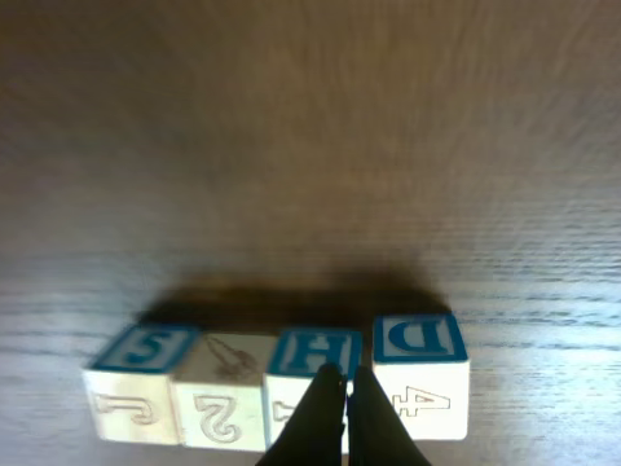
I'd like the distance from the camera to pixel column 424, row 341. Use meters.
0.145 meters

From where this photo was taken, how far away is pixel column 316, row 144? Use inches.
5.9 inches

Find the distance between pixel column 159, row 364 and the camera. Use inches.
6.2 inches

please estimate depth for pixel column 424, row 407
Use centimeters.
13.8 centimeters

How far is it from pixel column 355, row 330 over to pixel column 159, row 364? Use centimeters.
7.4 centimeters

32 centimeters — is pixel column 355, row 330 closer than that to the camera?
yes

